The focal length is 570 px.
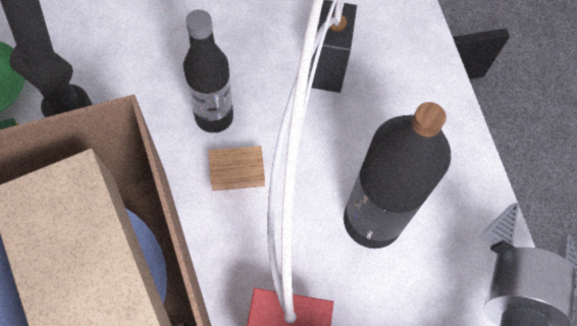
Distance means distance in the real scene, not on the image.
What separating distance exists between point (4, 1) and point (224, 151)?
1.089 feet

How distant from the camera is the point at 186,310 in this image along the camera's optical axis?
762mm

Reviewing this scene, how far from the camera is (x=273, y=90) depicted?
912 millimetres

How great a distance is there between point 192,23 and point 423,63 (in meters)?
0.431

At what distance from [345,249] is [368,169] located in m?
0.207

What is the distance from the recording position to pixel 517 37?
6.489 feet

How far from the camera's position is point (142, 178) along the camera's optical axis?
2.718 ft

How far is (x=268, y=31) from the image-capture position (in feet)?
3.146

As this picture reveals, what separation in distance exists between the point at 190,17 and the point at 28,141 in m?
0.231

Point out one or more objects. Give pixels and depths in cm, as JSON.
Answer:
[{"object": "box", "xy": [80, 272], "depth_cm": 55.2}, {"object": "block", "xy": [237, 168], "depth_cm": 82.2}]

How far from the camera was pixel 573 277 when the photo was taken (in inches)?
22.64

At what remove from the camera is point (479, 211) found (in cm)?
84.1

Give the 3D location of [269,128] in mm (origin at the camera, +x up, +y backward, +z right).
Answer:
(52, -883, -29)

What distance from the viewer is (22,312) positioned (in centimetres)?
65.2

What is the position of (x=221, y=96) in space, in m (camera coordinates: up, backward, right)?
(0.092, -0.791, -0.092)
